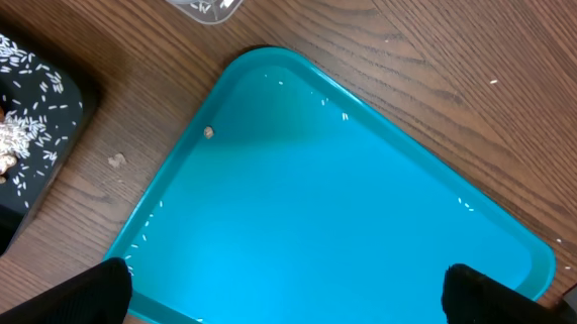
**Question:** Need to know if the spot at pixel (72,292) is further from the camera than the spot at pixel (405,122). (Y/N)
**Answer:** N

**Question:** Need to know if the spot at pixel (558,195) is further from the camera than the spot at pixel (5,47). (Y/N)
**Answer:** Y

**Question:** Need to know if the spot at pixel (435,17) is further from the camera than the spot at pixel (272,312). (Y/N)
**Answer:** N

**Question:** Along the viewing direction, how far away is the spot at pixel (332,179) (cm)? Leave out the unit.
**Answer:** 31.5

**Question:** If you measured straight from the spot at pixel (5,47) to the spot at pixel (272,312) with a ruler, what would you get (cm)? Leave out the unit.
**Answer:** 34.2

